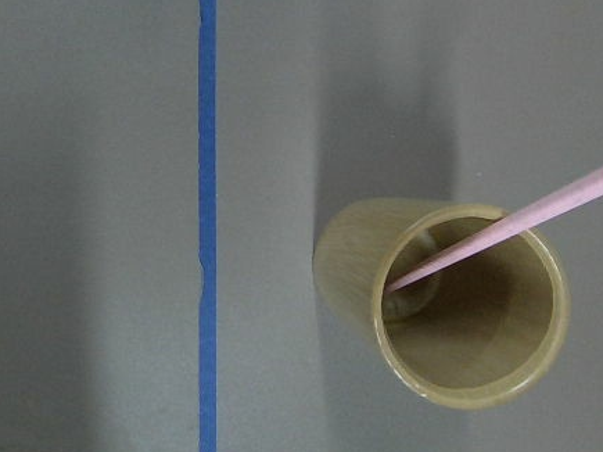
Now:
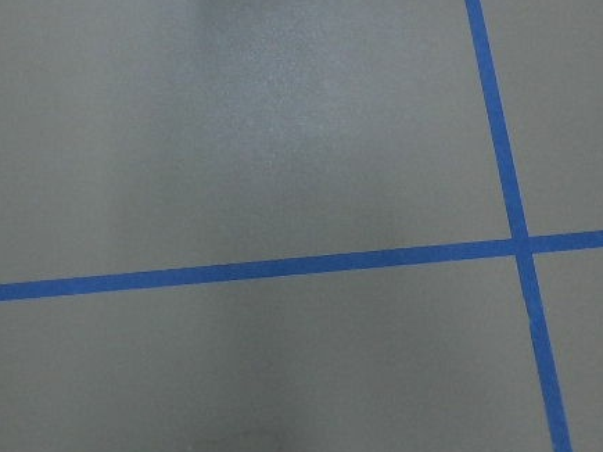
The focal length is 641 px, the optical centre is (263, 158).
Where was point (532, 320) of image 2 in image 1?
[202, 22]
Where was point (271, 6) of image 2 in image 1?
out of view
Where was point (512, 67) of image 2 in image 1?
out of view
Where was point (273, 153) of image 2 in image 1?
out of view
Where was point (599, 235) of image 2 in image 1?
out of view
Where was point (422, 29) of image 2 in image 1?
out of view
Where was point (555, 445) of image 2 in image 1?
[200, 134]
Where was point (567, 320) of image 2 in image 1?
[235, 26]
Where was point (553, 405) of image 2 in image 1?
[206, 100]
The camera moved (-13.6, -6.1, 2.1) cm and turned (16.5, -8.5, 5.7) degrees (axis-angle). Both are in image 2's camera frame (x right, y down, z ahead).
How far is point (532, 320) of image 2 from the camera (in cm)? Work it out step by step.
Match in image 1: (202, 22)
Lens distortion: small
Without the rotation = (202, 22) rotated by (-16.5, 8.5, -5.7) degrees = (294, 211)
Shift in x = 294 - 532 = -238 px
Pixels from centre = 294 - 263 = 31 px
Depth = (focal length * move right - pixels from centre * move ahead) / shift = (641 * (-13.6) - 31 * 2.1) / (-238) = (-8717.6 - 65.1) / (-238) = -8782.7 / (-238) = 36.9 cm
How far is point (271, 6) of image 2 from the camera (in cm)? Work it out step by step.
Match in image 1: out of view, so can't triangulate
Depth by eye ~ 44.0 cm
